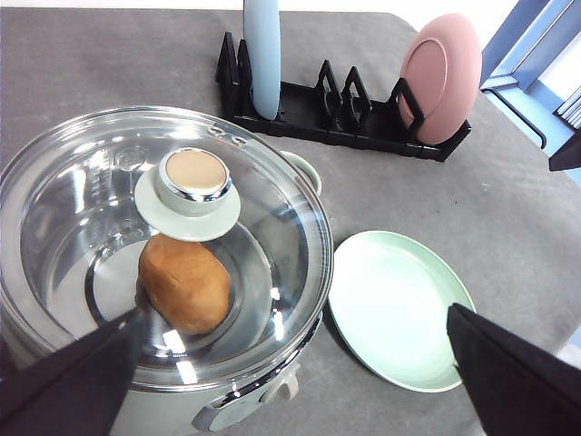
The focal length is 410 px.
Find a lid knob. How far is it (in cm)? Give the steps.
Position in the image: (192, 177)
Edges: (160, 163), (220, 234)
Span in the image = √((220 - 160)² + (234 - 163)²) = 93 px
True span ≈ 6.0 cm
Distance from the camera = focal length · true span / span in the image = 410 · 6.0 / 93 = 26.5 cm
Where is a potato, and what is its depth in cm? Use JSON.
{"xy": [183, 284], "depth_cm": 32.4}
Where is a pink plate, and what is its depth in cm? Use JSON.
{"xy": [440, 76], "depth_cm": 63.1}
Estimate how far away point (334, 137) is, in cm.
66.0
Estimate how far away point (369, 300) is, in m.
0.51
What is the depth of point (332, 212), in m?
0.58
